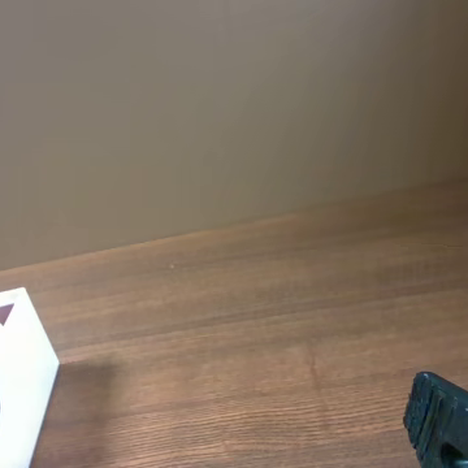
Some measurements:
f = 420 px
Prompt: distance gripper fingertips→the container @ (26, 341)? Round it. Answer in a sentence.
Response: The gap is 12 in.

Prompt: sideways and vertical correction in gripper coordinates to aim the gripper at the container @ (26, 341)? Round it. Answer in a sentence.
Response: It's 6 in to the left and 6 in down in the gripper's frame.

